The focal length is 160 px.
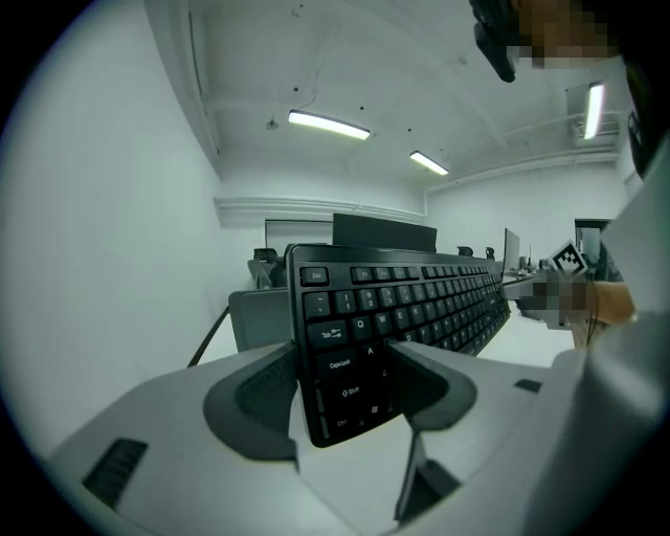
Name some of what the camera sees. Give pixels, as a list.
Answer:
- underside (341, 371)
- keyboard (419, 297)

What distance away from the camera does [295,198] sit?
2.673 meters

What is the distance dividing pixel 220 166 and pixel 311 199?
191.5 cm

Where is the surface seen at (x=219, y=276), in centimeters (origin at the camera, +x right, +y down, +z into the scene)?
(-204.6, 12.6, 239.7)

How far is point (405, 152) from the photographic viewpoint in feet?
9.646

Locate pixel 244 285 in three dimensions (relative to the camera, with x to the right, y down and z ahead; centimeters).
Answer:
(-192.3, 32.4, 302.2)

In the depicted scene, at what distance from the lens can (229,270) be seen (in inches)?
112.15

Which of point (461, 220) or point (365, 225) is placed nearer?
point (365, 225)

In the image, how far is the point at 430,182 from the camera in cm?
390.2

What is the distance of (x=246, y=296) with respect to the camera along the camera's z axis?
1.026 feet

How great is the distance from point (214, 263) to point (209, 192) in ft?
3.684

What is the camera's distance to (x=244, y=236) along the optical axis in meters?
2.910

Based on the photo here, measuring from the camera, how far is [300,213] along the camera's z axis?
10.576 feet

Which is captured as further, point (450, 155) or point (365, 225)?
point (450, 155)

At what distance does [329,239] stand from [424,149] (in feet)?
9.961

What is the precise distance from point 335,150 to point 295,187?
1.192 m

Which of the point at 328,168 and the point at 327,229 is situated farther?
the point at 327,229

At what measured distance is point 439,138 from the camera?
7.880 ft
